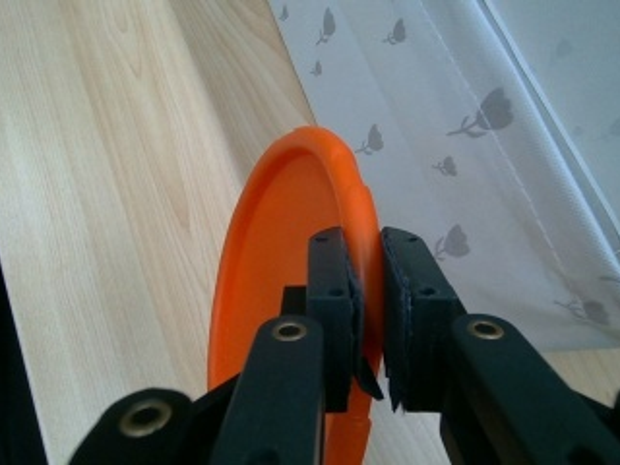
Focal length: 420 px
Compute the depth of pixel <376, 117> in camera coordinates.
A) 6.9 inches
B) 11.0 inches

B

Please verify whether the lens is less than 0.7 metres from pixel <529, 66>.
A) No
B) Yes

B

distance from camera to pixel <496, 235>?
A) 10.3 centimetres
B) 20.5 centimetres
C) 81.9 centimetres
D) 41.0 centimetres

B

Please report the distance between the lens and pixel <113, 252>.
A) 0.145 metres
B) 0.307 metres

B

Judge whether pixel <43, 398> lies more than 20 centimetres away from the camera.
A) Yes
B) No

A

